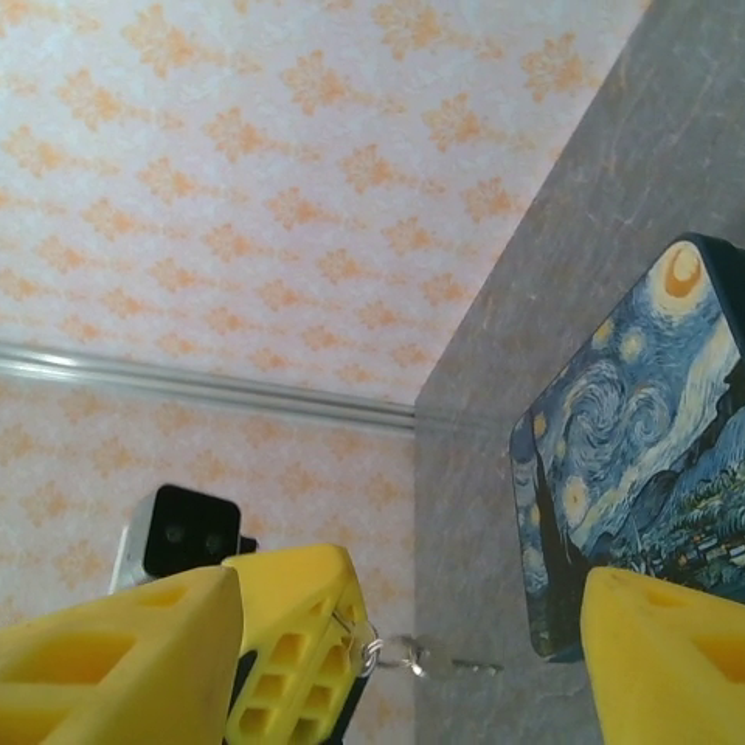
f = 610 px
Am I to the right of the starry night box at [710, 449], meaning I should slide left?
No.
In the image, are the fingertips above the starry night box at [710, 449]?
No.
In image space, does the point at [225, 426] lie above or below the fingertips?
Above.
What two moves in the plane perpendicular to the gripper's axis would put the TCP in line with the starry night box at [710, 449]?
Right: 0.099 meters and down: 0.040 meters.
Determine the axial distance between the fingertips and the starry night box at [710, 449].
0.101 meters.
